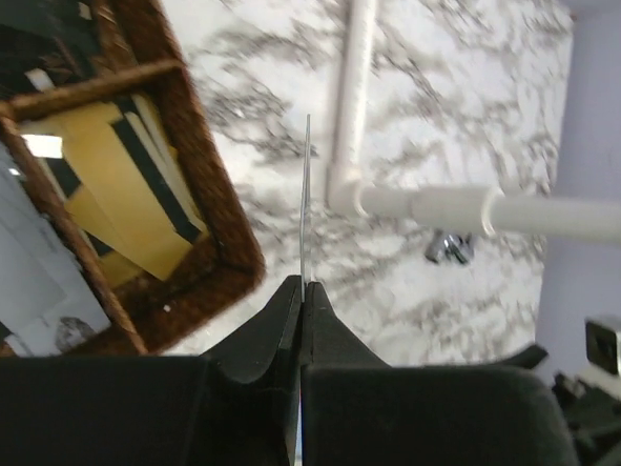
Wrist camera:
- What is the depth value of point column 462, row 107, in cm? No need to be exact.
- It's roughly 55 centimetres from the lens.
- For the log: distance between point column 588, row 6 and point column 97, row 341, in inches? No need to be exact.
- Estimated: 35 inches.
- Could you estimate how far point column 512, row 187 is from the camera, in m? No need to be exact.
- It's 0.65 metres away.
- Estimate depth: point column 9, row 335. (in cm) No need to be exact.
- 26 centimetres or so.
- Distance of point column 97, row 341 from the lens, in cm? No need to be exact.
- It's 28 centimetres away.
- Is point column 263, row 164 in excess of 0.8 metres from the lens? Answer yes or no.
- no
